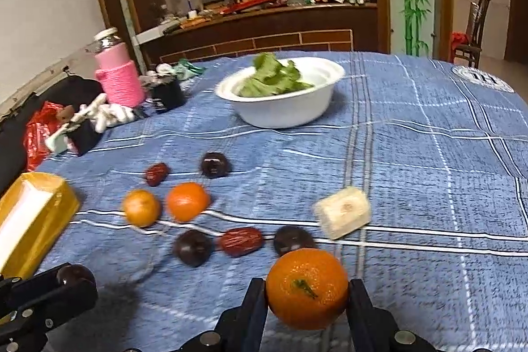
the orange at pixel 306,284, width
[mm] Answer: 33
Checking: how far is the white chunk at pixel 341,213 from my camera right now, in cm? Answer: 17.2
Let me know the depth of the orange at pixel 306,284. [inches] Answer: 4.1
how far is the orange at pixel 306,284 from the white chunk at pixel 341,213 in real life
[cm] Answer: 7.7
